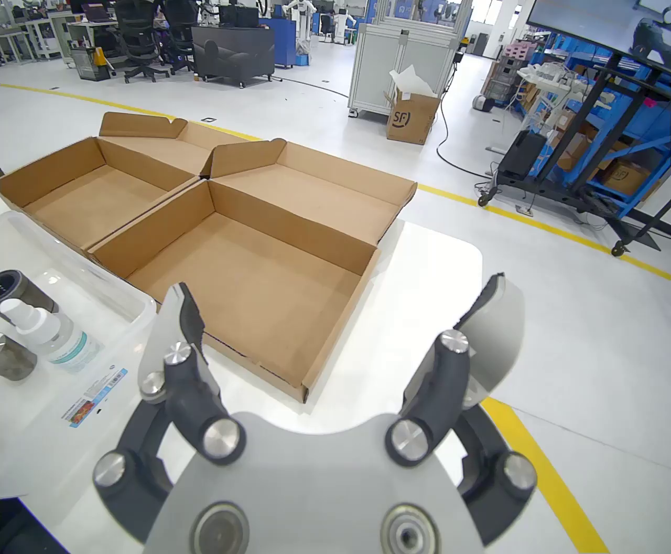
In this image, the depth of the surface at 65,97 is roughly 8.2 feet.
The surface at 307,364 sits 1.0 feet from the camera.
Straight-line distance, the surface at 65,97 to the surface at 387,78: 11.4 feet.
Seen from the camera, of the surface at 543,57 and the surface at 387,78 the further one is the surface at 543,57.
